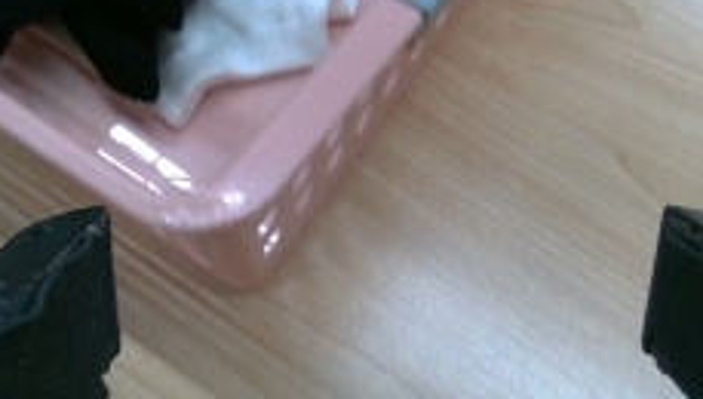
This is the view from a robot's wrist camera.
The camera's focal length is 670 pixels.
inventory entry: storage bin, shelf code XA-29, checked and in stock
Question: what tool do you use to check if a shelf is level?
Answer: a spirit level

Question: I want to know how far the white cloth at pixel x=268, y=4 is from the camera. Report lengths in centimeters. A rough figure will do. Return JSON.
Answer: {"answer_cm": 22}

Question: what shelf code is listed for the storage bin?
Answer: the storage bin's shelf code is XA-29.

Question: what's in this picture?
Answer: a blurry close-up of a pink plastic basket holding some black and white fabric on a light wood surface, with dark gripper fingers at both sides.

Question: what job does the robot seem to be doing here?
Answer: probably sorting or picking up fabric items

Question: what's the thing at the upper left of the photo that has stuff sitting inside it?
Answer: a pink plastic basket

